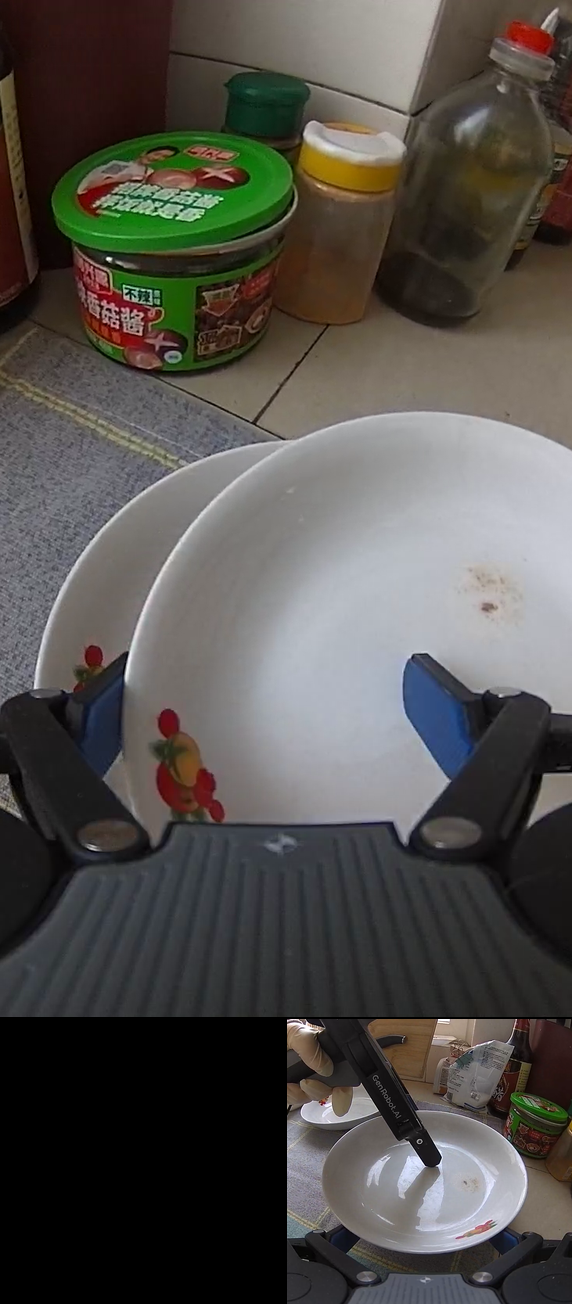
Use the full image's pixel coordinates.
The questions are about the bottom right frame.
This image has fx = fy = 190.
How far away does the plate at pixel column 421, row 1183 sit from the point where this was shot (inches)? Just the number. 6.6
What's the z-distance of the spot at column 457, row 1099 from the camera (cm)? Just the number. 39.1
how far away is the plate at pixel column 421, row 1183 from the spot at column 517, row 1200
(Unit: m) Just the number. 0.082
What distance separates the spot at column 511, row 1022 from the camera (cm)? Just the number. 34.1
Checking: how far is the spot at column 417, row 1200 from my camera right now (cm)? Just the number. 15.6
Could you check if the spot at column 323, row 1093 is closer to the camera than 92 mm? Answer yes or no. no
